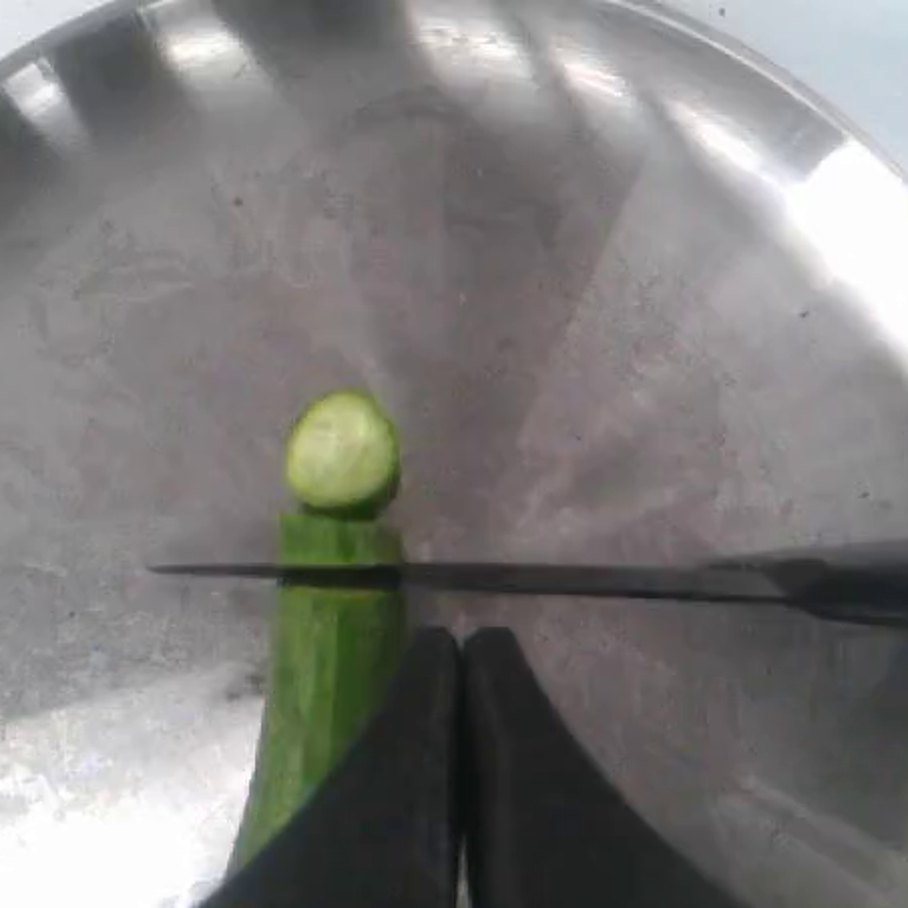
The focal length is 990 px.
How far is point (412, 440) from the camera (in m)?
0.186
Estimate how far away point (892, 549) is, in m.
0.195
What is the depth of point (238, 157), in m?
0.187
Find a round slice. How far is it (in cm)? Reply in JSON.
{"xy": [342, 446], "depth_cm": 16.6}
